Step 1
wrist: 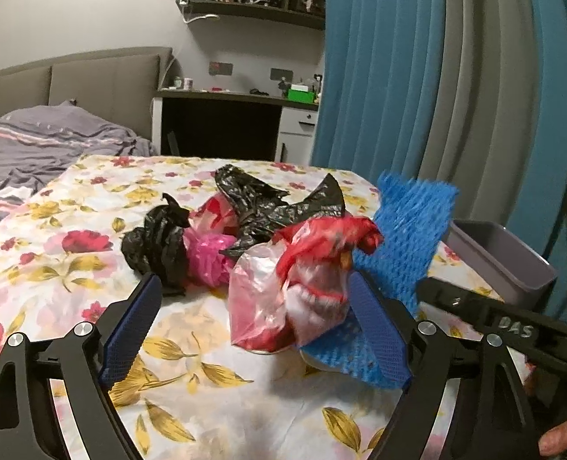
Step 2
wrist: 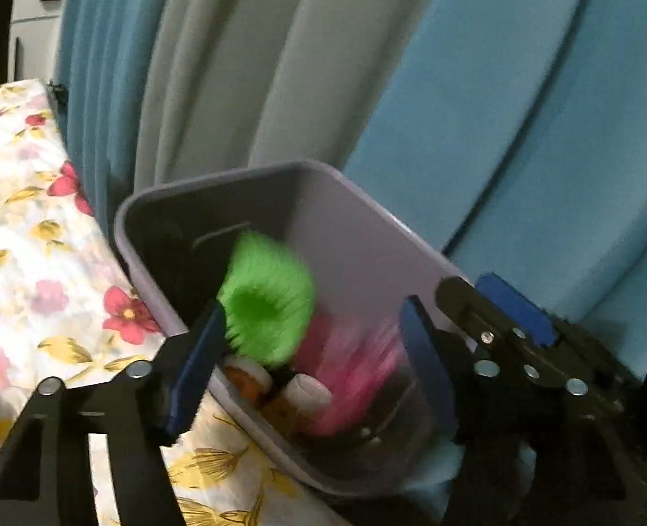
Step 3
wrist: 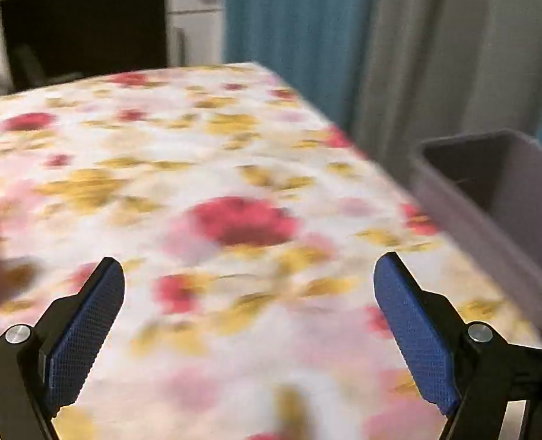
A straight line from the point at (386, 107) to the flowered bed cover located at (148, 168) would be 380 mm long.
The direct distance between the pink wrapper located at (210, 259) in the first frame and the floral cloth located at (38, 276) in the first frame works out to 207 mm.
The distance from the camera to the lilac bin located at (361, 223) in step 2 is 329 mm.
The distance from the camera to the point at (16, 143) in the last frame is 357 mm.
